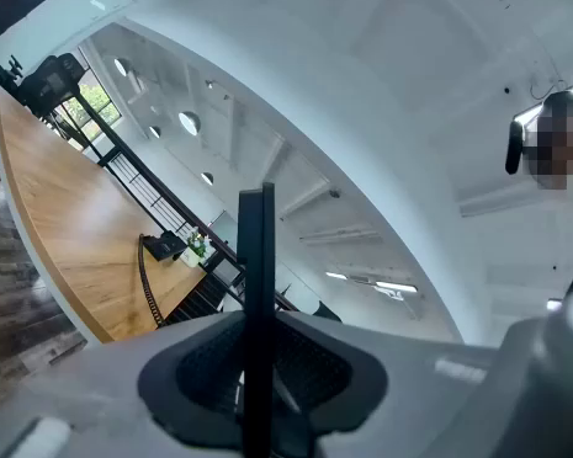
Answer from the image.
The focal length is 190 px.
the spot at pixel column 90, row 250 camera range (m) ... 0.27
range the handset located at column 158, row 248 to the spot at pixel column 332, row 83 (m) ... 2.24
the handset located at column 158, row 248 distance from lens (m) ... 0.59
camera distance the spot at pixel column 282, row 280 minus the spot at pixel column 343, row 75 (m) ... 4.51
the spot at pixel column 332, row 83 camera distance (m) ... 1.71
sensor-to-spot at pixel column 228, row 222 distance (m) ... 6.09
depth order the spot at pixel column 158, row 132 vs the spot at pixel column 274, row 96 - farther ... spot at pixel column 158, row 132
